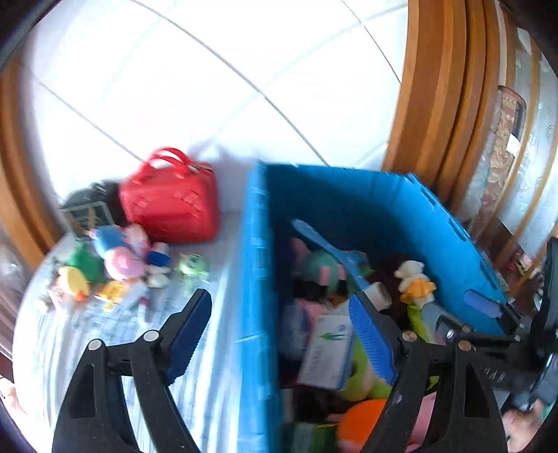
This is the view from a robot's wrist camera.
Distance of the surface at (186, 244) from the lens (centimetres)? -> 64
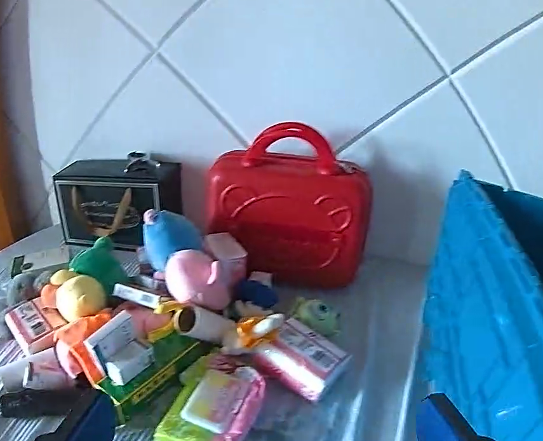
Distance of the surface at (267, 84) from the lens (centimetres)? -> 75
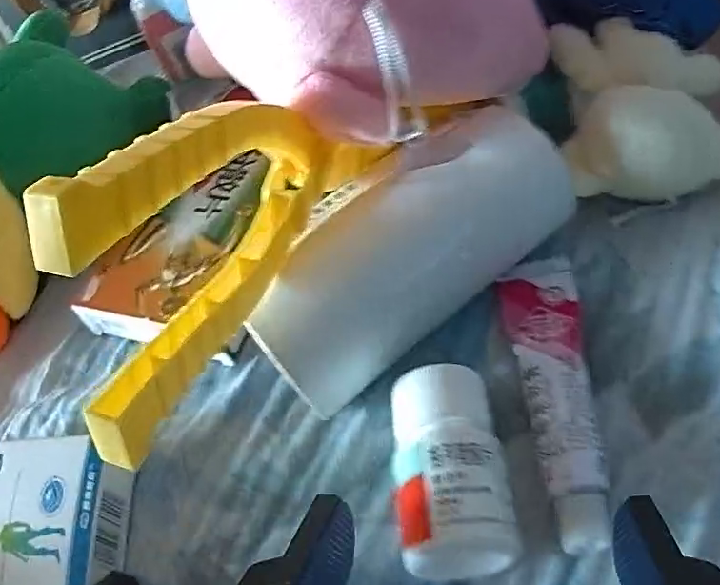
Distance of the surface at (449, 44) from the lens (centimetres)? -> 14
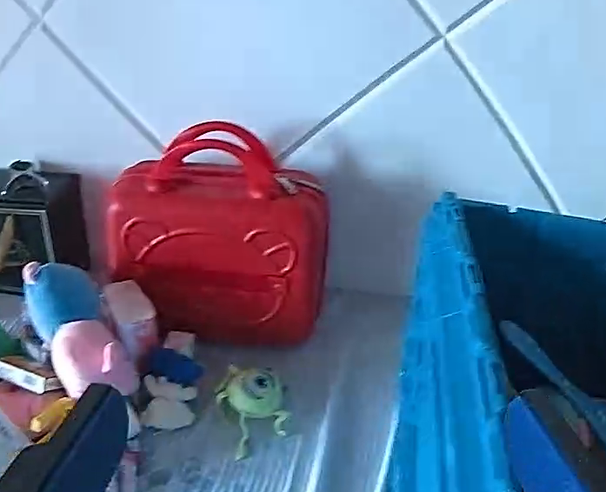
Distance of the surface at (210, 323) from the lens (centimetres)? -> 72
